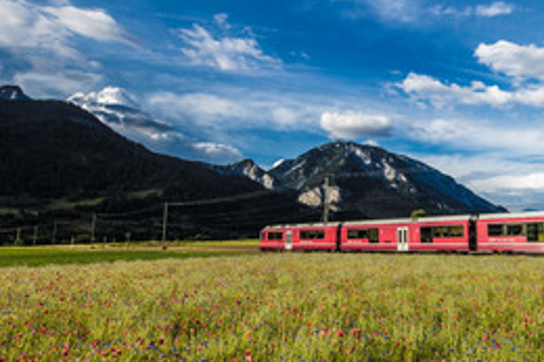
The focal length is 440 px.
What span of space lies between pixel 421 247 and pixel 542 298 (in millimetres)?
25915

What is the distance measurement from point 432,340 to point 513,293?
4093 mm

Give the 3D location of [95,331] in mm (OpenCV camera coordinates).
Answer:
(-1995, 1926, 6388)

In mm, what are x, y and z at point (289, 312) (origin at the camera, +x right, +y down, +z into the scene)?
(412, 2168, 7294)

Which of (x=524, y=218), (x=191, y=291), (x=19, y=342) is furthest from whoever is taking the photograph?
(x=524, y=218)

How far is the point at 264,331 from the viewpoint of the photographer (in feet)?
19.4

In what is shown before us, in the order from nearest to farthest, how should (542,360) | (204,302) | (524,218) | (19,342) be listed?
(542,360) → (19,342) → (204,302) → (524,218)

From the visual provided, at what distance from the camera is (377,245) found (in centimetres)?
3601

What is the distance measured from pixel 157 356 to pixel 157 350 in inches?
7.0

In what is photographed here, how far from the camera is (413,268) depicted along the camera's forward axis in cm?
1482

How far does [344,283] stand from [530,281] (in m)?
4.66

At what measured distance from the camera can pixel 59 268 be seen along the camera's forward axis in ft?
68.1

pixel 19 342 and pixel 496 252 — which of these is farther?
pixel 496 252

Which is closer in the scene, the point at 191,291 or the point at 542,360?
the point at 542,360

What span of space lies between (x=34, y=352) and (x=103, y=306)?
3.07 metres

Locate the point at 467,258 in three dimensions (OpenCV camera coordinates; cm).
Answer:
(1039, 423, 2131)

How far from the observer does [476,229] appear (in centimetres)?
2881

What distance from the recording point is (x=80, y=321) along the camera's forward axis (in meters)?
7.47

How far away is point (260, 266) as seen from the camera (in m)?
18.4

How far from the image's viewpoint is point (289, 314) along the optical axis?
709 cm

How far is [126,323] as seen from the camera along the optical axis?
6937 millimetres

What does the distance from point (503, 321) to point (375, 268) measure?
9938 mm
